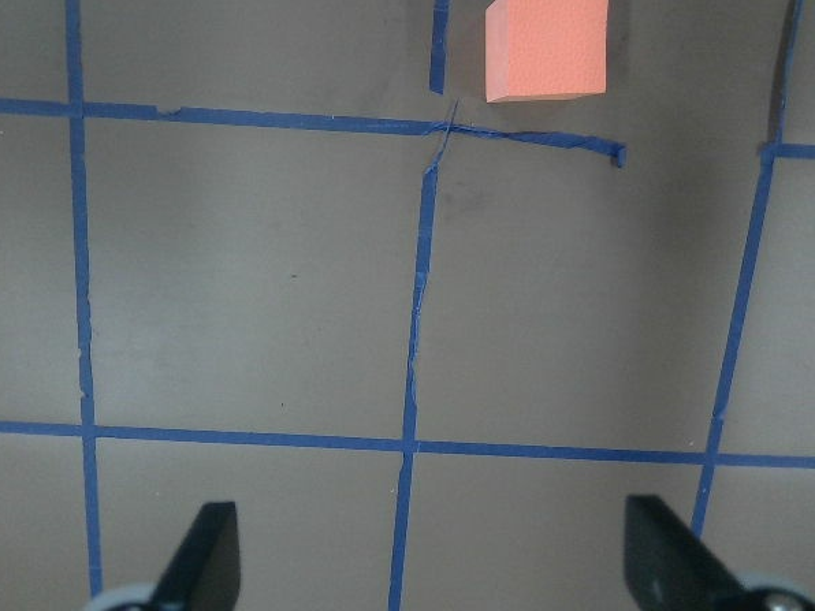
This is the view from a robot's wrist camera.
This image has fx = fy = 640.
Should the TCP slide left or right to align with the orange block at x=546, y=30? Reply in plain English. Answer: Right.
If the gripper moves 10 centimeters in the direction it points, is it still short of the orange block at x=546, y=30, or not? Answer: yes
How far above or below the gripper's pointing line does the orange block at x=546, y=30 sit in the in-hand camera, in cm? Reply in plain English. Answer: Go 18.2 centimeters up.
